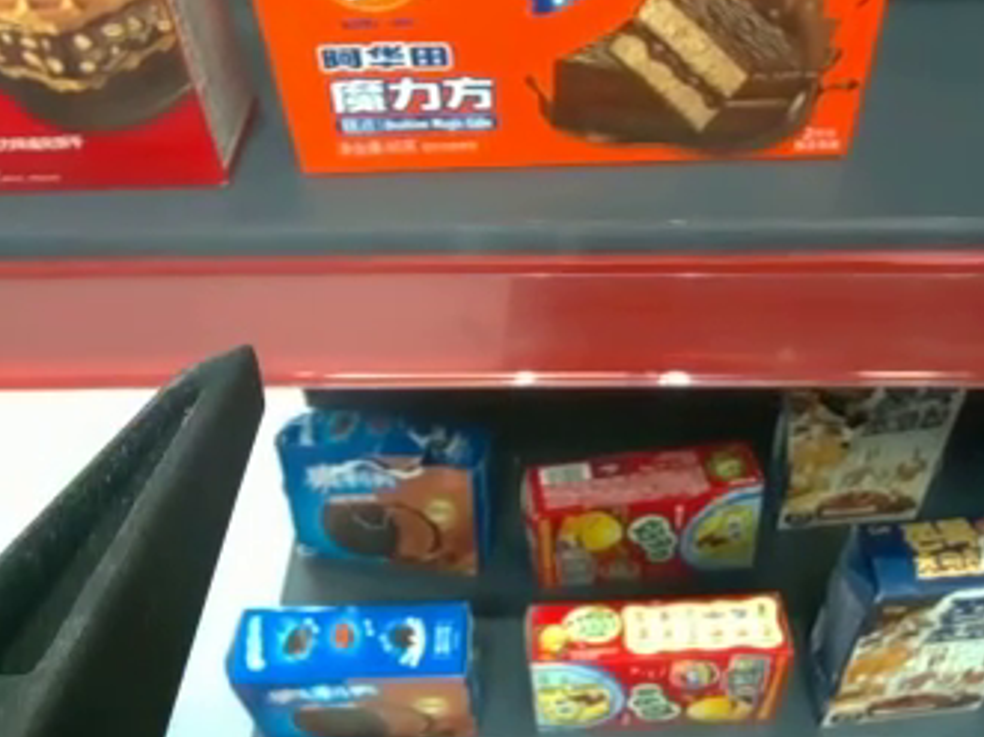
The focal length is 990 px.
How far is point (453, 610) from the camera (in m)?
0.56
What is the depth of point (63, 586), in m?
0.09
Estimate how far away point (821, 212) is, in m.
0.28
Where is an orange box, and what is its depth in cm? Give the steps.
Position in the image: (563, 34)
Edges: (266, 35), (875, 35)
Size in the image = 875 - 266 = 609 px
Actual size: about 16.4 cm
Depth = focal length * actual size / size in the image = 990 * 16.4 / 609 = 26.7 cm
